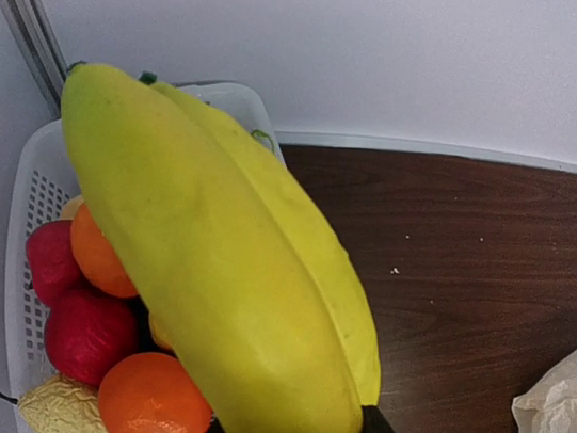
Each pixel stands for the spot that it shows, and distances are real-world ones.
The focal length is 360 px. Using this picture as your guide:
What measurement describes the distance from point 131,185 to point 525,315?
479mm

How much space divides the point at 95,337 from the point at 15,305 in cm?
10.5

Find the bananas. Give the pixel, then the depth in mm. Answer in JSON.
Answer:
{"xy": [213, 278], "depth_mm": 60}

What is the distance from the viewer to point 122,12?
12.11 inches

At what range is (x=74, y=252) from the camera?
226 millimetres

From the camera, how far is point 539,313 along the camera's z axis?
0.382m

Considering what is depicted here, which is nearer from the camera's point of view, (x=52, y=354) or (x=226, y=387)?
(x=226, y=387)

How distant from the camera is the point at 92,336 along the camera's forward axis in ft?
0.682

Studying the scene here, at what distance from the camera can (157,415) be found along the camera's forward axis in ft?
0.589

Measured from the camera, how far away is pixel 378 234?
16.46 inches

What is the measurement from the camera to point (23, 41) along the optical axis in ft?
0.942

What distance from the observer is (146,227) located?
6.1 cm

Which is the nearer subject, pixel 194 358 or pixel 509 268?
pixel 194 358

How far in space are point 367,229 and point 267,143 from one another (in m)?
0.166

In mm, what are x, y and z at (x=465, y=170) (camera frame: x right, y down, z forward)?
(260, -71, 483)

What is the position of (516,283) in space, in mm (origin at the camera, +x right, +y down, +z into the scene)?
(301, 85, 401)

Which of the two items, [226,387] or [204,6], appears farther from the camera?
[204,6]

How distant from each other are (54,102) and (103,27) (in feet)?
0.411
